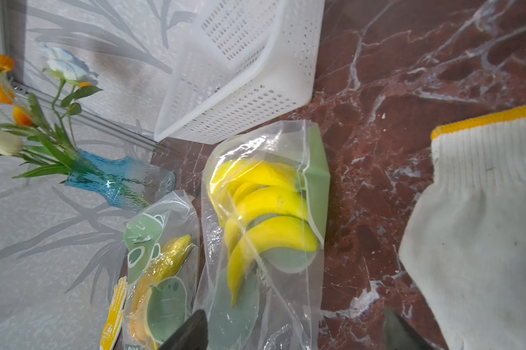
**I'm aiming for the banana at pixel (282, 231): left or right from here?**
Left

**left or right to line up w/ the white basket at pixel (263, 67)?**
Left

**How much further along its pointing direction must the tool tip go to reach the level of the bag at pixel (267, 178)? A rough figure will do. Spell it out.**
Seventeen centimetres

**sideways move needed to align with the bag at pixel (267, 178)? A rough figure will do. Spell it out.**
Left by three centimetres

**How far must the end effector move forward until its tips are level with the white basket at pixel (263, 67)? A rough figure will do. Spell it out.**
Eighteen centimetres

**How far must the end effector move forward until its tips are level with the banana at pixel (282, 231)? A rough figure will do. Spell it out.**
Fourteen centimetres

